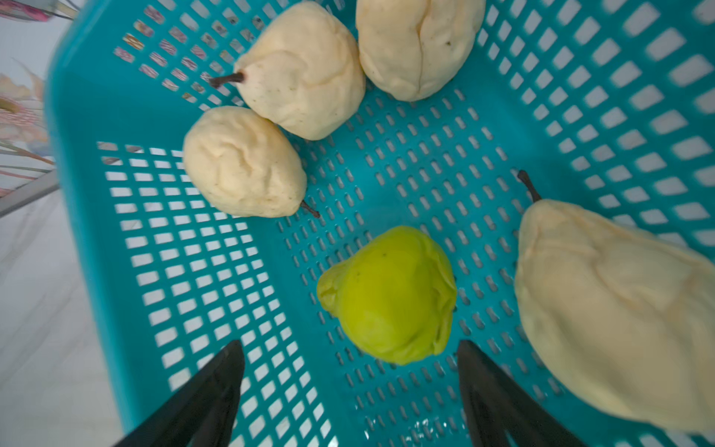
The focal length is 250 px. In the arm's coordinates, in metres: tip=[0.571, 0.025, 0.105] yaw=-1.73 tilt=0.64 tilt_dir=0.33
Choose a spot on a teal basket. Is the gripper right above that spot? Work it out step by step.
Teal basket: pixel (579, 95)
Going straight down, the gripper lands at: (363, 339)
Gap right in the image: about 0.094 m
Gap up in the image: about 0.101 m
Image right, in the arm's axes = (cos(yaw), sin(yaw)) = (cos(-1.73), sin(-1.73)) = (-0.159, -0.987)
Image up, in the arm's axes = (-sin(yaw), cos(yaw)) = (0.987, -0.159)
Move = gap right * image right + gap up * image up = 0.094 * (-0.159, -0.987) + 0.101 * (0.987, -0.159) = (0.085, -0.109) m
Goal = tip + move = (0.571, 0.025) + (0.085, -0.109) = (0.656, -0.084) m
Distance to move = sqrt(0.085^2 + (-0.109)^2) = 0.138 m
Lined up (within 0.02 m)? 0.138 >= 0.02, so no
